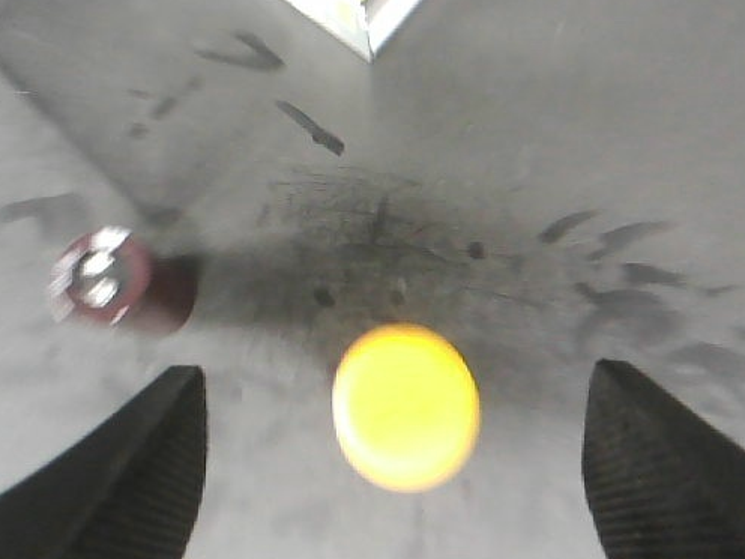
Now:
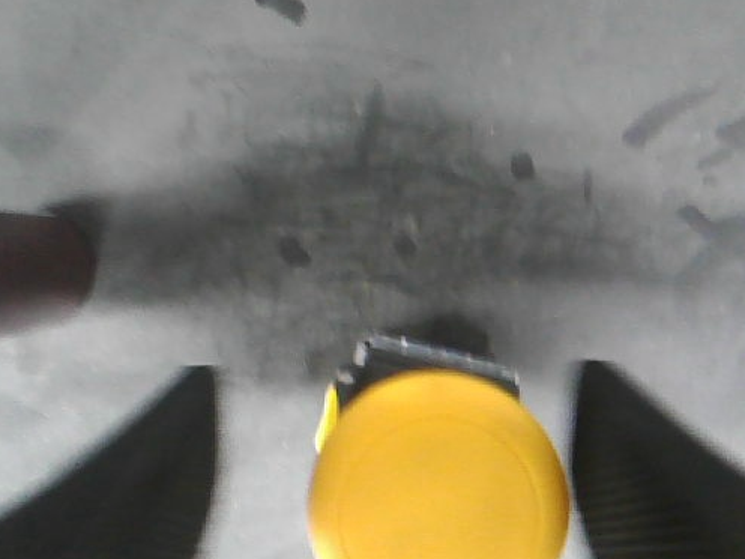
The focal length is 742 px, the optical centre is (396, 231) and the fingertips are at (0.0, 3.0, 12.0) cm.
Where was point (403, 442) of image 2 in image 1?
[387, 365]
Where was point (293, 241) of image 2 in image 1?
[324, 290]
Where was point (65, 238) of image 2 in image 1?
[181, 275]
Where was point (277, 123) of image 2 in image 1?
[320, 215]
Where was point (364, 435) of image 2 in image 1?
[364, 362]
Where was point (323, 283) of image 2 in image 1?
[342, 319]
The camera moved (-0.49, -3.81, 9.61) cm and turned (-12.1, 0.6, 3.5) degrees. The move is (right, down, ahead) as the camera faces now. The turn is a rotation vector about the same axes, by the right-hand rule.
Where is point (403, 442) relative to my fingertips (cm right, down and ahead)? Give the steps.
Same point in image 1: (387, 365)
Lens distortion: small
Without the rotation = (387, 365) rotated by (12.1, -0.6, -3.5) degrees = (383, 207)
Disparity in y = 207 − 442 = -235 px
Pixels from centre = 207 − 231 = -24 px
Depth = (focal length × move down − pixels from centre × move ahead) / disparity = (742 × (-3.81) − (-24) × 9.61) / (-235) = (-2827.02 − (-230.64)) / (-235) = -2596.38 / (-235) = 11.0 cm
Right of the camera = (x − centre x) × depth / focal length = (403 − 396) × 11.0 / 742 = 0.1 cm
Down from the camera = (y − centre y) × depth / focal length = (442 − 231) × 11.0 / 742 = 3.1 cm
Offset = (right, down, depth) − fingertips = (0.1, 3.1, 11.0) − (0.0, 3.0, 12.0) = (0.1, 0.1, -1.0) cm
Is that point where the fingertips would close? yes
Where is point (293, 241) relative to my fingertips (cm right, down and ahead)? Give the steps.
Same point in image 1: (324, 290)
Lens distortion: small
Without the rotation = (324, 290) rotated by (12.1, -0.6, -3.5) degrees = (315, 137)
Disparity in y = 137 − 241 = -104 px
Pixels from centre = 137 − 231 = -94 px
Depth = (focal length × move down − pixels from centre × move ahead) / disparity = (742 × (-3.81) − (-94) × 9.61) / (-104) = (-2827.02 − (-903.34)) / (-104) = -1923.68 / (-104) = 18.5 cm
Right of the camera = (x − centre x) × depth / focal length = (293 − 396) × 18.5 / 742 = -2.6 cm
Down from the camera = (y − centre y) × depth / focal length = (241 − 231) × 18.5 / 742 = 0.2 cm
Offset = (right, down, depth) − fingertips = (-2.6, 0.2, 18.5) − (0.0, 3.0, 12.0) = (-2.6, -2.8, 6.5) cm
Is that point where the fingertips would close? no
